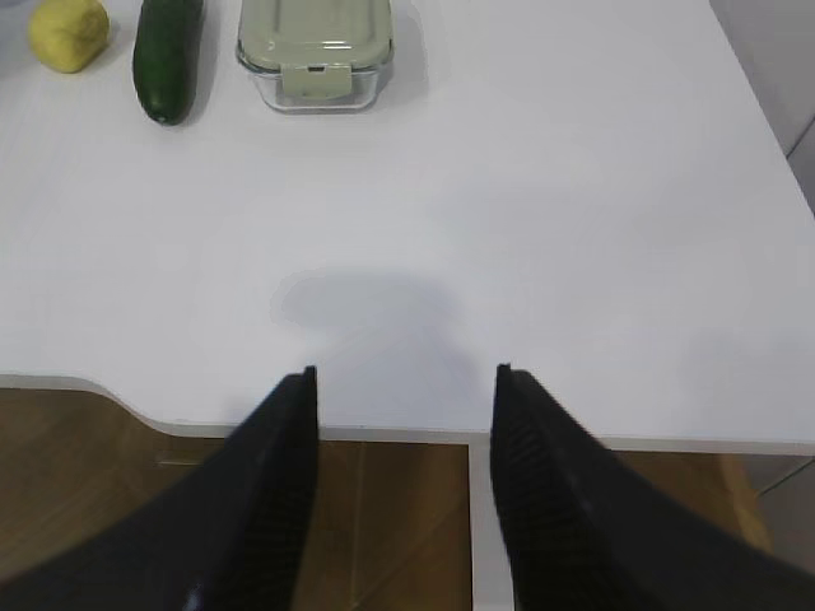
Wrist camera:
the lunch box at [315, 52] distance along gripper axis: 34.1 centimetres
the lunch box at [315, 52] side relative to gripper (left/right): Left
